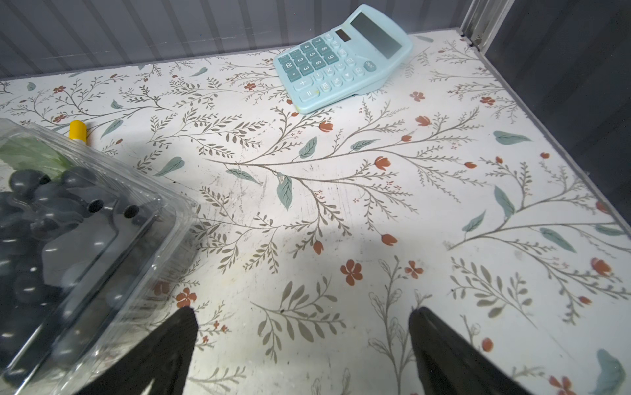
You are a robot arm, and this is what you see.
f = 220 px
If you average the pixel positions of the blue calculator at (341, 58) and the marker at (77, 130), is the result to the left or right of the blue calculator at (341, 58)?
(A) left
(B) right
(A) left

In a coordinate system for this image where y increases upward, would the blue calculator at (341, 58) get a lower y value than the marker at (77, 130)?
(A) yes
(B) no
(B) no

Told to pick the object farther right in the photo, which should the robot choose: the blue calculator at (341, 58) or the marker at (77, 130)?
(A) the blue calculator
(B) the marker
(A) the blue calculator

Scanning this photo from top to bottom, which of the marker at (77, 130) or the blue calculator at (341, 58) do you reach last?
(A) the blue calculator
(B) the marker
(B) the marker

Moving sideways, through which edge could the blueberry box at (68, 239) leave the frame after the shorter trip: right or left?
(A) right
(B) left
(B) left

